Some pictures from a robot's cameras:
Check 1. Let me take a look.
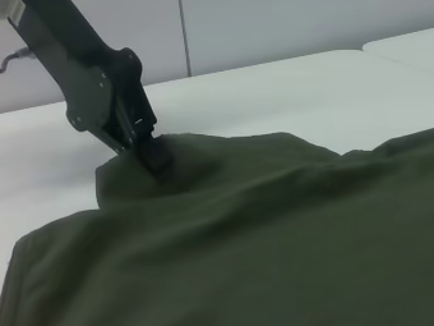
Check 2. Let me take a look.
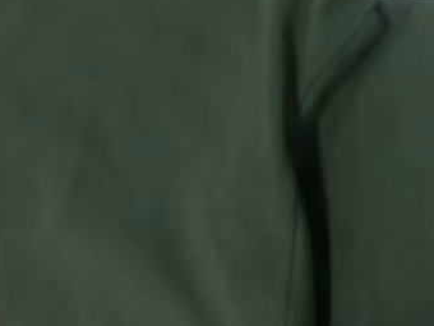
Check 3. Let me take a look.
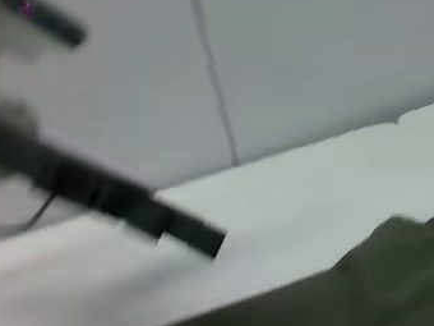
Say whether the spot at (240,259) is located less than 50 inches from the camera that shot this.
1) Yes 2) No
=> 1
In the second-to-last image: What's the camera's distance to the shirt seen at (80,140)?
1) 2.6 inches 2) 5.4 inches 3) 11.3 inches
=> 3
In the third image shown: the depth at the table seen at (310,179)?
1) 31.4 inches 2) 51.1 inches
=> 1
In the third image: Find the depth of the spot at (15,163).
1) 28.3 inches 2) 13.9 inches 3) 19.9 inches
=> 3
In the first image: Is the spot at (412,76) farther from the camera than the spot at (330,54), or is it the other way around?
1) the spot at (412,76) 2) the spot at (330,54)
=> 2
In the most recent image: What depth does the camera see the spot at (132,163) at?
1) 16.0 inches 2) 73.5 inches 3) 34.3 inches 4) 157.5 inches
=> 3
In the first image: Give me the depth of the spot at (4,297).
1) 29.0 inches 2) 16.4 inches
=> 2
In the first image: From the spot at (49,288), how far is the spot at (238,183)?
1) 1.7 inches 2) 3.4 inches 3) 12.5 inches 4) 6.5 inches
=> 4
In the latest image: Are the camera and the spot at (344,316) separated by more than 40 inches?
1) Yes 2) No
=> 2
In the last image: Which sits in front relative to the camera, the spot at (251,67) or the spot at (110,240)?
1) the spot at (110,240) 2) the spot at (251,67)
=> 1
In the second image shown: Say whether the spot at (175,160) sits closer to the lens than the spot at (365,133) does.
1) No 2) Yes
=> 1
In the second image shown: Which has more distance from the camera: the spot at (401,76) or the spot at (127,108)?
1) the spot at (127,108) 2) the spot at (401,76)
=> 1
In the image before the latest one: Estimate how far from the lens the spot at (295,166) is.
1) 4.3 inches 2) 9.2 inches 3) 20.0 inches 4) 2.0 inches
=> 2
